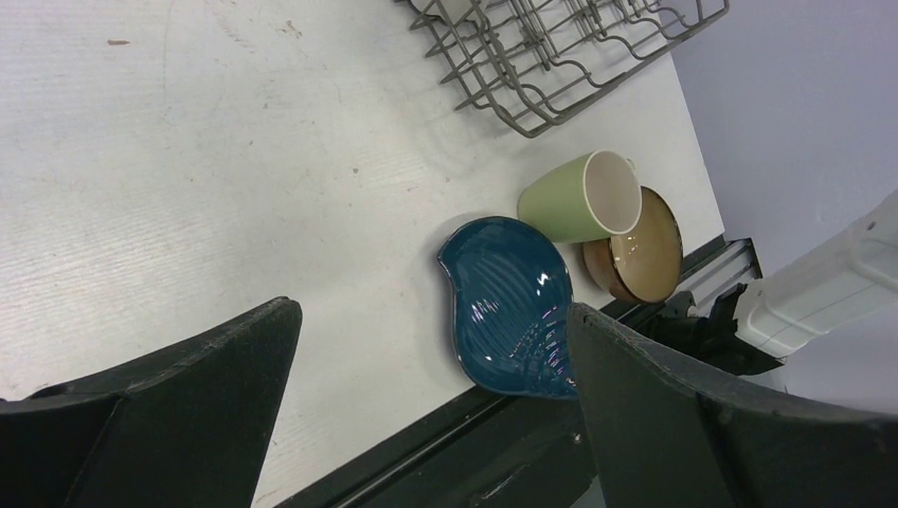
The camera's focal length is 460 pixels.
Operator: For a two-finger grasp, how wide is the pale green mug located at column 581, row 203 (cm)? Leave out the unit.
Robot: 7.5
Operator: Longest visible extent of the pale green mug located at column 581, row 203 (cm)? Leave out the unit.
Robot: 12.2
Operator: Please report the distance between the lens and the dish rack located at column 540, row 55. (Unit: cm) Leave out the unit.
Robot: 53.1
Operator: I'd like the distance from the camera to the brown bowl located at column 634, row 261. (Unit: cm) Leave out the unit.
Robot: 54.5
